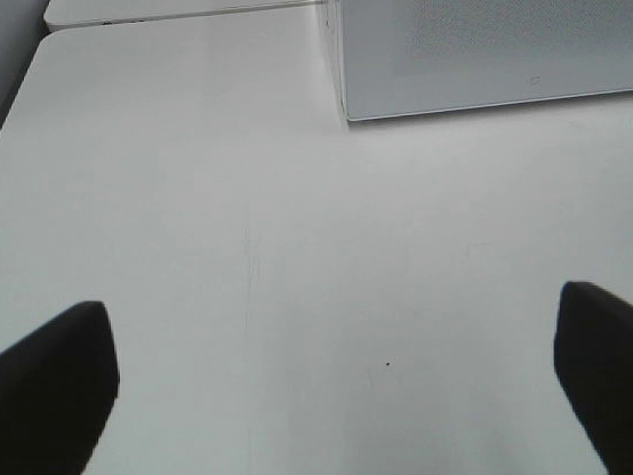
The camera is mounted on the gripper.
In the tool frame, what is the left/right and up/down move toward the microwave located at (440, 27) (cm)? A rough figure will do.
right 9 centimeters; up 4 centimeters

